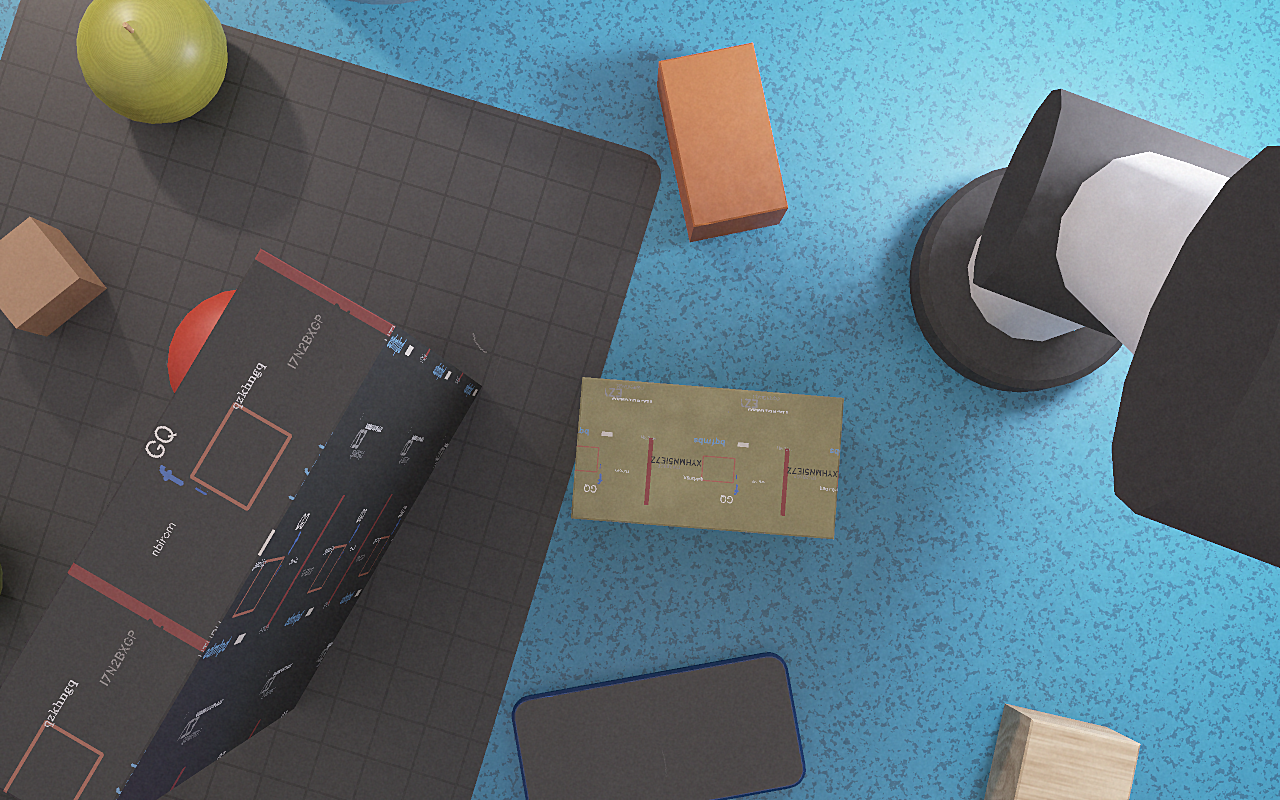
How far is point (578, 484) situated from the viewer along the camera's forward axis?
719mm

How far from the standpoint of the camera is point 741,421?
28.40 inches

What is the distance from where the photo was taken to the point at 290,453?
1.637 feet

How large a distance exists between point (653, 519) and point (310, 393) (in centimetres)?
25.4

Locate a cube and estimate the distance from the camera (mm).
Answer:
(43,278), 764 mm

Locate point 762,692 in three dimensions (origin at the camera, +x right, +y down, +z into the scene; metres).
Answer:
(0.064, 0.152, 0.787)

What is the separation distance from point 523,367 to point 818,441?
0.566 feet

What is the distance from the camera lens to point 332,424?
1.639 ft

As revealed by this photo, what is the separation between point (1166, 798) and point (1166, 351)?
509 mm

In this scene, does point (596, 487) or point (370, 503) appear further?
point (596, 487)

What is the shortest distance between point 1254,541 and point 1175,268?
0.080 metres

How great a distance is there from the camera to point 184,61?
75.2cm

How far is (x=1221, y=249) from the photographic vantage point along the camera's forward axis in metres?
0.348

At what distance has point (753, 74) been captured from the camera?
0.765 metres

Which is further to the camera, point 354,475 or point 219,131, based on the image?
point 219,131

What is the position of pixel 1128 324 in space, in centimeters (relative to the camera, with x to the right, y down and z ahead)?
(15.2, -2.3, 47.1)

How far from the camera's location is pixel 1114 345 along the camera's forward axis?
773 mm

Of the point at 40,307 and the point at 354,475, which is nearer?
the point at 354,475
